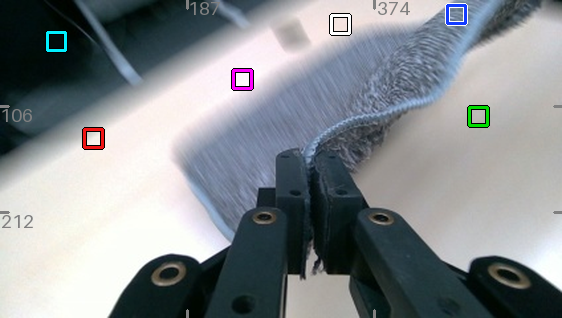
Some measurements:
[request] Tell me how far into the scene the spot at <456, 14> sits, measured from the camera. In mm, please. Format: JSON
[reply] {"value_mm": 178}
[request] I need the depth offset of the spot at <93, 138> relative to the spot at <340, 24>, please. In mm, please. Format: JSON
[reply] {"value_mm": -85}
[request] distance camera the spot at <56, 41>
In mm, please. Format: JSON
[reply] {"value_mm": 1407}
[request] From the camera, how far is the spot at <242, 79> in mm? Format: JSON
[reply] {"value_mm": 424}
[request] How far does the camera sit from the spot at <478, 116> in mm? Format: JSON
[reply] {"value_mm": 320}
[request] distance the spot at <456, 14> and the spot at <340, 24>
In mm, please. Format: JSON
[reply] {"value_mm": 331}
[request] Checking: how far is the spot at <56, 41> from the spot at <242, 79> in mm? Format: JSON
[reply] {"value_mm": 1513}
